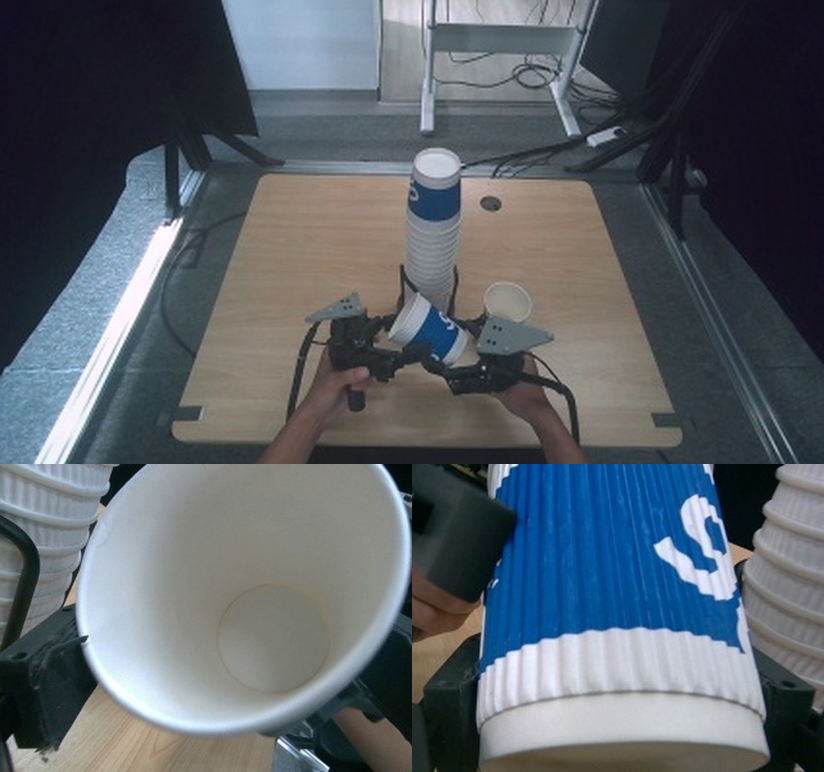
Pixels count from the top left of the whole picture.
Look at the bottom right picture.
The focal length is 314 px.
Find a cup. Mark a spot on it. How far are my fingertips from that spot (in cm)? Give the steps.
Where the fingertips would meet: at (598, 649), depth ≈ 11.2 cm
Cup: at (608, 604), depth ≈ 5.7 cm
Forward = object depth - fingertip depth = 5.7 - 11.2 = -5.5 cm
Right of the fingertips ≈ -0.3 cm
Down from the fingertips ≈ -1.2 cm
Straight-line distance = √(forward² + right² + down²) = √((-5.5)² + (-0.3)² + (-1.2)²) = 5.6 cm
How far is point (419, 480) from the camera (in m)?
0.08
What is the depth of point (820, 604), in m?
0.12
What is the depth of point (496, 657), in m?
0.06
